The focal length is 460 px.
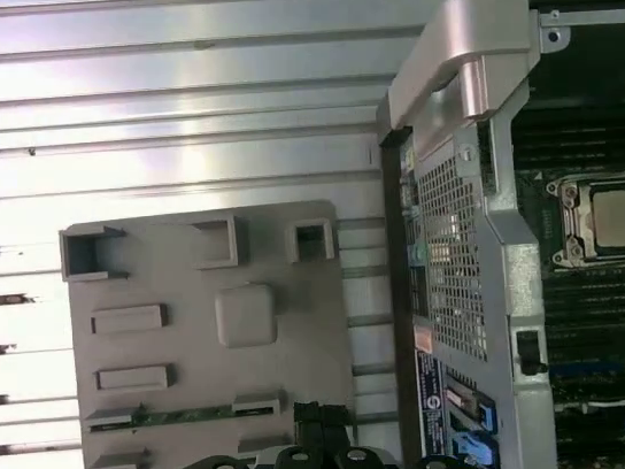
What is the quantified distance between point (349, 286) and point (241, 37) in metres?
0.224

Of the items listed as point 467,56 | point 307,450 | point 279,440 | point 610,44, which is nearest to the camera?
point 307,450

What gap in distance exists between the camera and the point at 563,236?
364mm

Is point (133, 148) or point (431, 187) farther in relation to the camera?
point (133, 148)

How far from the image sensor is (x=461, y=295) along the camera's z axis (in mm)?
261

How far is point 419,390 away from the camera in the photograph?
0.352 metres

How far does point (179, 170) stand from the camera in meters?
0.368

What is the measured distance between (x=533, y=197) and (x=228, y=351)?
0.269m

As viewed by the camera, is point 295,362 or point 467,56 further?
point 295,362

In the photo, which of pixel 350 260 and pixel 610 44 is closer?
pixel 610 44

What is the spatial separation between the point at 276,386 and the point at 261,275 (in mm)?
89

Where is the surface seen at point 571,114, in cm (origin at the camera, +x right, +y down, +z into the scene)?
(20.6, -9.5, 37.2)

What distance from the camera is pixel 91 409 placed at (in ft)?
1.120

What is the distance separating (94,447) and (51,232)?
6.84 inches

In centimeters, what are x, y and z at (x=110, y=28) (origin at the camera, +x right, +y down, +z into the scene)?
(-16.7, -17.1, 37.2)

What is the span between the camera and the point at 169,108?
37.1cm

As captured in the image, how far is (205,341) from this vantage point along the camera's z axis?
0.351 m

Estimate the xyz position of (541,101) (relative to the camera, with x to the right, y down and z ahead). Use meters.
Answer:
(0.179, -0.104, 0.367)

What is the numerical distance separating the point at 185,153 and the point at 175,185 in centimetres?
2.8

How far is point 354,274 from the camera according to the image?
1.221ft

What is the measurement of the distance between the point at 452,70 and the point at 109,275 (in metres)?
0.257

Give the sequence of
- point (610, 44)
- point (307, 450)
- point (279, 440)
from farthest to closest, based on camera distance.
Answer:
point (279, 440), point (610, 44), point (307, 450)

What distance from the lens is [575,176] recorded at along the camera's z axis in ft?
1.214
